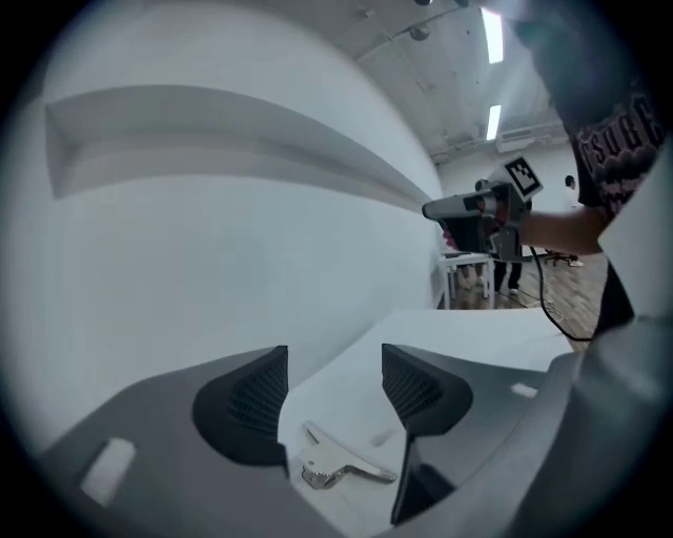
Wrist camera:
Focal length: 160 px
Let me know the depth of point (420, 177).
A) 149 mm B) 606 mm C) 300 mm D) 1223 mm
D) 1223 mm
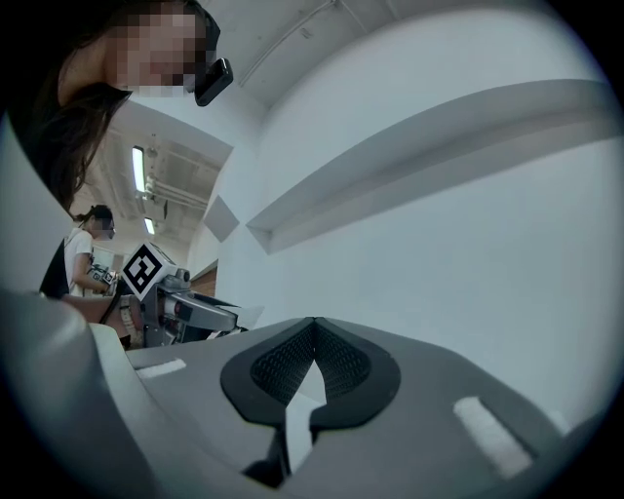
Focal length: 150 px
Let me know the depth of point (326, 273).
A) 314 mm B) 898 mm C) 1518 mm D) 531 mm
D) 531 mm
